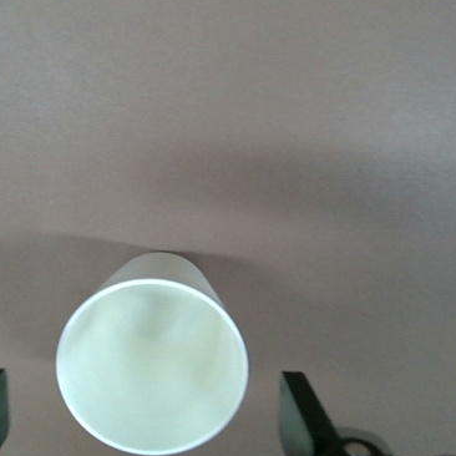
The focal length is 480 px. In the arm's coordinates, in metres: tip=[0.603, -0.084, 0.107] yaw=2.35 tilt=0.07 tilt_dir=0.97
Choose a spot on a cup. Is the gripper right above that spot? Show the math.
Cup: pixel (182, 391)
Going straight down, the gripper lands at: (152, 298)
Gap right in the picture ≈ 0.015 m
Gap up in the picture ≈ -0.033 m
Picture right, in the arm's axes = (cos(yaw), sin(yaw)) = (cos(2.35), sin(2.35)) = (-0.703, 0.711)
Picture up, in the arm's axes = (-sin(yaw), cos(yaw)) = (-0.711, -0.703)
Move = gap right * picture right + gap up * picture up = 0.015 * (-0.703, 0.711) + (-0.033) * (-0.711, -0.703) = (0.013, 0.034) m
New position = tip + move = (0.603, -0.084) + (0.013, 0.034) = (0.616, -0.050) m
Length of the move = sqrt(0.013^2 + 0.034^2) = 0.036 m
Lined up (within 0.02 m)? 0.036 >= 0.02, so no
